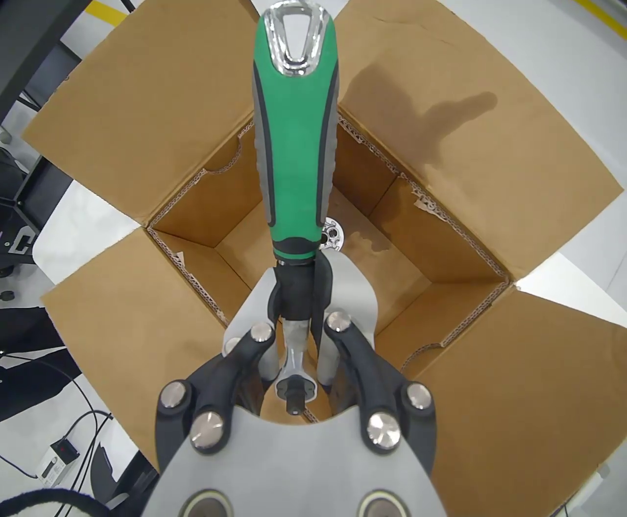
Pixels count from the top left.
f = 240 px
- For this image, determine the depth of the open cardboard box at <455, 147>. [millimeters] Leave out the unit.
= 207
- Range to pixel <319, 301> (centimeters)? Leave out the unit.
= 10.2
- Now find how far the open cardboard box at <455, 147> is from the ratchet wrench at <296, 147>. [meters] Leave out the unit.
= 0.201
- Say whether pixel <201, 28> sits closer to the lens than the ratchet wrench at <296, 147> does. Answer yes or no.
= no
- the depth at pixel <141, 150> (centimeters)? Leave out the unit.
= 21.8
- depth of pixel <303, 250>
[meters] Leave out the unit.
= 0.103
